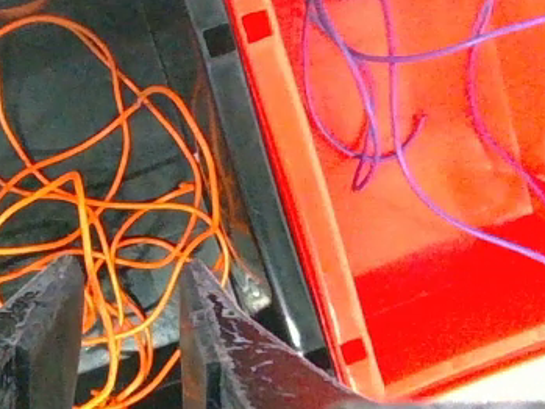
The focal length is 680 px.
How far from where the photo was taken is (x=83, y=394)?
226 mm

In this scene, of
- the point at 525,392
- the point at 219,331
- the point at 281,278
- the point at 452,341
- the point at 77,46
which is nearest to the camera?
the point at 219,331

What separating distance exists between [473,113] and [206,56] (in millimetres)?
138

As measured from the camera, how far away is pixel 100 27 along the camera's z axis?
0.225 meters

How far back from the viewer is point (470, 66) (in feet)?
0.865

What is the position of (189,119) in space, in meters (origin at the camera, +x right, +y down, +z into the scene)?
(-0.029, -0.029, 0.228)

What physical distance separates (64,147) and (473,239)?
0.161 metres

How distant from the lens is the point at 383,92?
10.15 inches

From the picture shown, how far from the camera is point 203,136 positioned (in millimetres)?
210

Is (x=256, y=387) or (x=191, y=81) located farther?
(x=191, y=81)

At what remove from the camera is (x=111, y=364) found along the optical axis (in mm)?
220

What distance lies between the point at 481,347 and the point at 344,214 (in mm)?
65

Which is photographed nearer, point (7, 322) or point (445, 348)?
point (7, 322)

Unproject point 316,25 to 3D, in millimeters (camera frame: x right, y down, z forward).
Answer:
(15, -63, 244)

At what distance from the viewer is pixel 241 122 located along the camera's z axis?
0.169 m

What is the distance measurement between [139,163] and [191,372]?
15.1 centimetres

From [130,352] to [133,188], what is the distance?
0.058m

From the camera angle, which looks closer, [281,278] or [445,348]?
[281,278]

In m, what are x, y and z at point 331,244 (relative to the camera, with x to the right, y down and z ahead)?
(0.014, 0.010, 0.179)

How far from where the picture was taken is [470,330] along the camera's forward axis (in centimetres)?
25.0

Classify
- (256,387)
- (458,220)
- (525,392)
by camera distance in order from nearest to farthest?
1. (256,387)
2. (458,220)
3. (525,392)

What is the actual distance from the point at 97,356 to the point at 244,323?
0.489ft

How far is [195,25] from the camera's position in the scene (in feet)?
0.529
